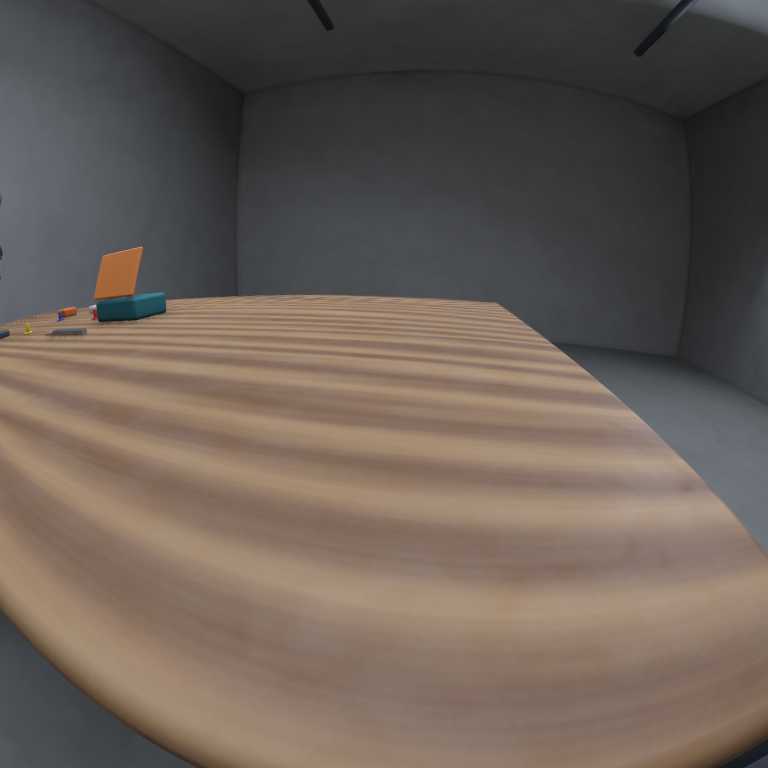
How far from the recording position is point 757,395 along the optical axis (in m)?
2.19

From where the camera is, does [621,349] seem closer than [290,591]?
No

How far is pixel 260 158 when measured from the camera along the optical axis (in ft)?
12.88

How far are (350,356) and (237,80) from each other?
5.24 metres

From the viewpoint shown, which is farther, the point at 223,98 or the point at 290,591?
the point at 223,98

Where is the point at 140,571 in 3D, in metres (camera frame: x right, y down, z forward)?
(-0.071, 0.055, 0.077)

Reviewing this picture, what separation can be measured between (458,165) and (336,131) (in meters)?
1.60

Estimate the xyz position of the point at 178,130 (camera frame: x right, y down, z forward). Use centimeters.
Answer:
(-222.4, -274.4, 270.9)

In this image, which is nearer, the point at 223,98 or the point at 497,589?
the point at 497,589

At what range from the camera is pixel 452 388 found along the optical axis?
0.23 meters

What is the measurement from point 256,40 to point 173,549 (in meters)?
4.56

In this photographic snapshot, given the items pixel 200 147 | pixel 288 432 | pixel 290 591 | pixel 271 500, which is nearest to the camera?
pixel 290 591

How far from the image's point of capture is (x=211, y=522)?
0.10 metres

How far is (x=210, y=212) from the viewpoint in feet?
12.00

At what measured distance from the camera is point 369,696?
0.05 meters

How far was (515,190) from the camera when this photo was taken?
11.810 feet

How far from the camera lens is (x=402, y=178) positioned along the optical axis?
12.407 feet

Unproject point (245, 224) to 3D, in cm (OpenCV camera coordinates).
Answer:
(-188.3, -216.8, 425.9)

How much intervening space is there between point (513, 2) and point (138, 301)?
12.436 feet

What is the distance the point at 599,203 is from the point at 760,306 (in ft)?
7.52

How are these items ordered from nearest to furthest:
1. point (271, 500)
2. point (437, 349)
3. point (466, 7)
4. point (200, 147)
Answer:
1. point (271, 500)
2. point (437, 349)
3. point (466, 7)
4. point (200, 147)

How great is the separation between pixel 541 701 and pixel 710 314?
5.05m

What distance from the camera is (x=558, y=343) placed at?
4.04m
